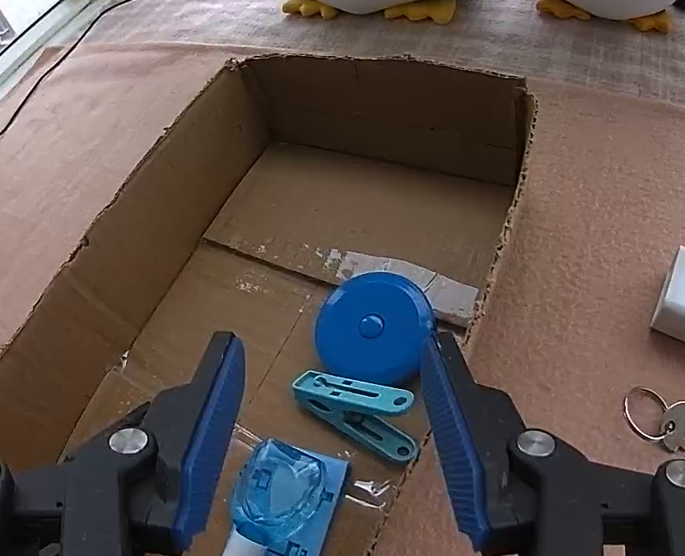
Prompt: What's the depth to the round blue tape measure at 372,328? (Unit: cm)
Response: About 20.4 cm.

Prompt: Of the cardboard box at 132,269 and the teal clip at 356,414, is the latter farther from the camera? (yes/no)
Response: no

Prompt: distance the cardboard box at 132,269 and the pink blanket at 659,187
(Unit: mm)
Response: Best guess: 271 mm.

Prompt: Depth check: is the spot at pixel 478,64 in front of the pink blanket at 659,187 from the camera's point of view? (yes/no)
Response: no

